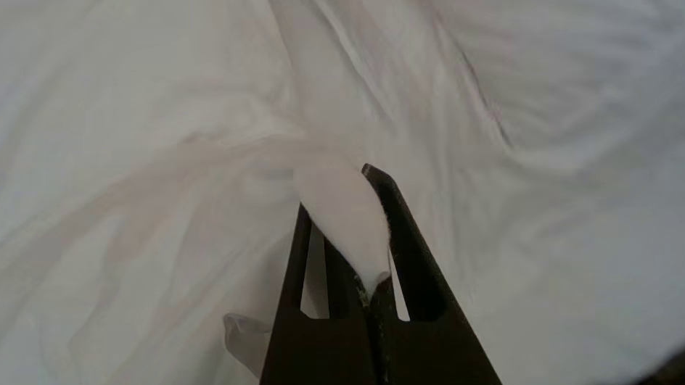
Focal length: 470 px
The distance from the camera to point 594,286 is 44 cm.
Looking through the camera, point 22,17 is about 46 cm away.
In the real scene, point 594,286 and point 232,164 are separated by 35 cm, point to point.
The estimated distance from point 22,17 to point 164,124 is 19 cm.
